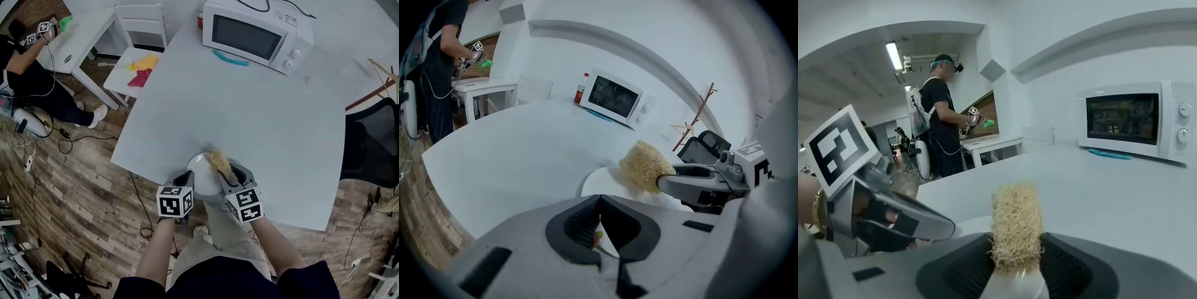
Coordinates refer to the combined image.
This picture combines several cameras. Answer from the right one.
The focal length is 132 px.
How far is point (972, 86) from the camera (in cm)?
231.8
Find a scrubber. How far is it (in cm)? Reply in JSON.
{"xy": [1016, 223], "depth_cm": 10.0}
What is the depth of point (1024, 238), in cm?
9.2
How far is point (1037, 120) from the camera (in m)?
1.37
